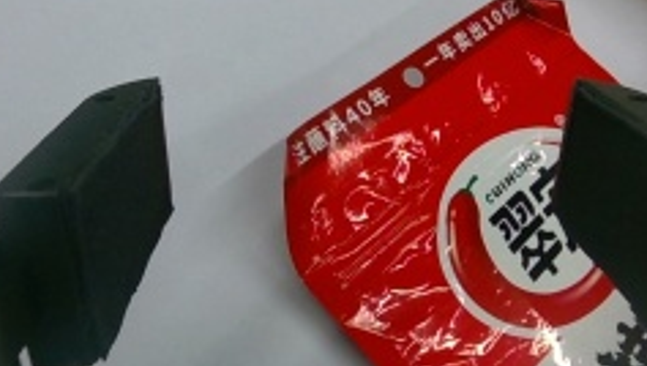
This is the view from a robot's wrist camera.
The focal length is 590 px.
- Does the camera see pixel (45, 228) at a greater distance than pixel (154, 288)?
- No.
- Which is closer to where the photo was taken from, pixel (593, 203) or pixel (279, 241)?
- Pixel (593, 203).
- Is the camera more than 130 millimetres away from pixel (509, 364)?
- Yes.
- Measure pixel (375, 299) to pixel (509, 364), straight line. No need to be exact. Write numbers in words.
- Forty-three millimetres.
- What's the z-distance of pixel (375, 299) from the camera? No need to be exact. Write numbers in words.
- One hundred seventy-four millimetres.
